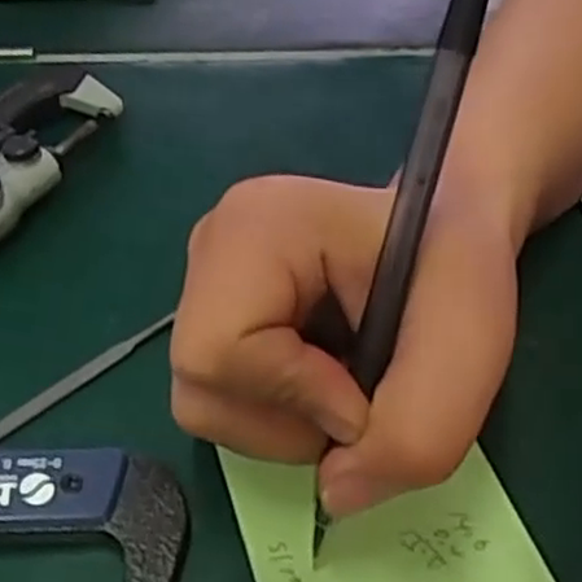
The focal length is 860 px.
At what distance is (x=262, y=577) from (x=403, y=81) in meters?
0.20

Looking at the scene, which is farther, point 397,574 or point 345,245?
point 397,574

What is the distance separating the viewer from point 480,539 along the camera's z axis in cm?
22.4

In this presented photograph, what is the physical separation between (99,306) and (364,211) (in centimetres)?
10.4

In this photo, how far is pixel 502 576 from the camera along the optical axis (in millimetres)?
219

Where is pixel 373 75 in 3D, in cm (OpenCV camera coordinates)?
(3.3, -8.7, 34.3)

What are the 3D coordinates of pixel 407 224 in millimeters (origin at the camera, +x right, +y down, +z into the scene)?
(25, -15, 192)

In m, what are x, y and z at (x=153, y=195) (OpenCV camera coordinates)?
(-0.048, -0.034, 0.294)

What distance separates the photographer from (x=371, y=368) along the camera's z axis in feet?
0.64

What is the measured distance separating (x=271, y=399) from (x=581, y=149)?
153mm

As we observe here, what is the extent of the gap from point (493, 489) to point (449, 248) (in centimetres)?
6.6

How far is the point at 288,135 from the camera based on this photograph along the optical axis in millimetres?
324

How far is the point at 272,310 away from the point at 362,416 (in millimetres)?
31

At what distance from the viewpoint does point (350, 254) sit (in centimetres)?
19.6

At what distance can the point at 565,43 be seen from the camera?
0.960 feet

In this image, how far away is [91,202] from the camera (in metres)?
0.29

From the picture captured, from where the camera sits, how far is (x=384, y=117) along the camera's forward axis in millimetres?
328

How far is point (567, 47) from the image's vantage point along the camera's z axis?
292 mm

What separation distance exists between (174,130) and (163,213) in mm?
41
